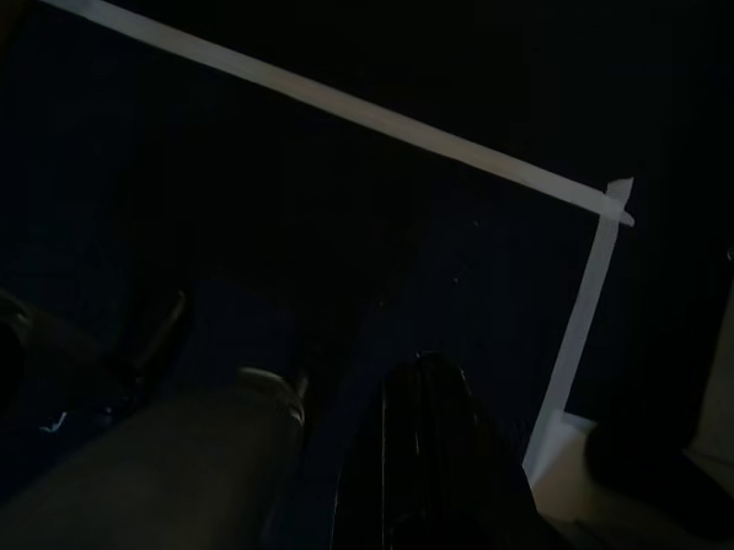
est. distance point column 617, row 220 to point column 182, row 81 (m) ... 0.57
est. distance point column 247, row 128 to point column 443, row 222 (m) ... 0.27
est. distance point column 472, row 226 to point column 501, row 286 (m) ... 0.08
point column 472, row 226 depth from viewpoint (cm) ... 62
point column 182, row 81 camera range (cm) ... 61
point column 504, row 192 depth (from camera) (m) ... 0.63
